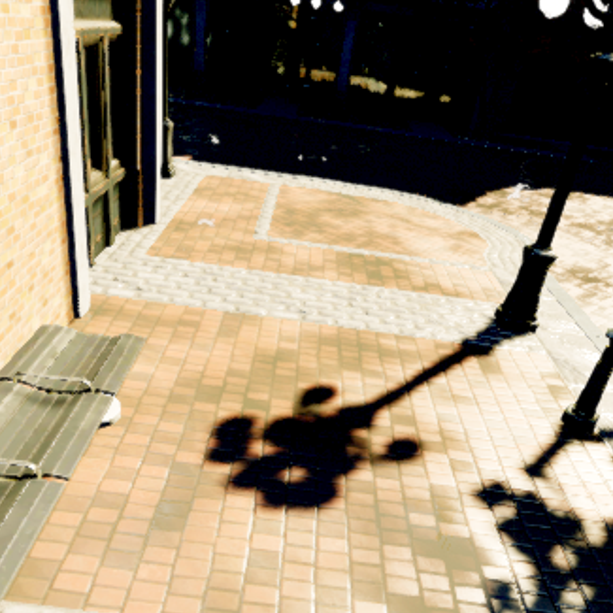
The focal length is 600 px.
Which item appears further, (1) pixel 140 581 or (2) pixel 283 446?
(2) pixel 283 446

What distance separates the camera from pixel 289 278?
7274mm

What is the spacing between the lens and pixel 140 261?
7118 mm

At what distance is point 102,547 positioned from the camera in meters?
3.15

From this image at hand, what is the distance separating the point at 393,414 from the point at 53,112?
3536 mm

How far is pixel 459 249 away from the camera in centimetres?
933

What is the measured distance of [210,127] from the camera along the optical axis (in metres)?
17.0

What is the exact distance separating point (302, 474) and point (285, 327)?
7.50ft

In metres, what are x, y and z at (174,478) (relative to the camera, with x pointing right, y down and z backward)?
(-0.86, 1.13, -3.77)

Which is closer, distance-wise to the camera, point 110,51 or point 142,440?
point 142,440

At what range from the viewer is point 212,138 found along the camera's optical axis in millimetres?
15524

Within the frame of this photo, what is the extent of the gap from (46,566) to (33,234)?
2601mm

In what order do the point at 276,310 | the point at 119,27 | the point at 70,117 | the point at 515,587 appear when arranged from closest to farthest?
the point at 515,587, the point at 70,117, the point at 276,310, the point at 119,27

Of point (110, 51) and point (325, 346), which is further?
point (110, 51)

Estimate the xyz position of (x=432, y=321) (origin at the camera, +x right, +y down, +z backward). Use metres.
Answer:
(1.36, 0.21, -6.67)

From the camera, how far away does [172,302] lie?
244 inches

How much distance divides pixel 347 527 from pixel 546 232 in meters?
4.17

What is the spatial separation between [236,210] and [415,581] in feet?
23.9

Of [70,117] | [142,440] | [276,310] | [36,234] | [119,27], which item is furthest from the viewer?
[119,27]

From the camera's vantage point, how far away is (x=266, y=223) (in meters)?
9.17

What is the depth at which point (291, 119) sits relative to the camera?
1939 cm

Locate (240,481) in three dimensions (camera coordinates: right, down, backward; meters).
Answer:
(-0.44, 1.17, -3.83)

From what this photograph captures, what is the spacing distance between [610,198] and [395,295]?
1049cm
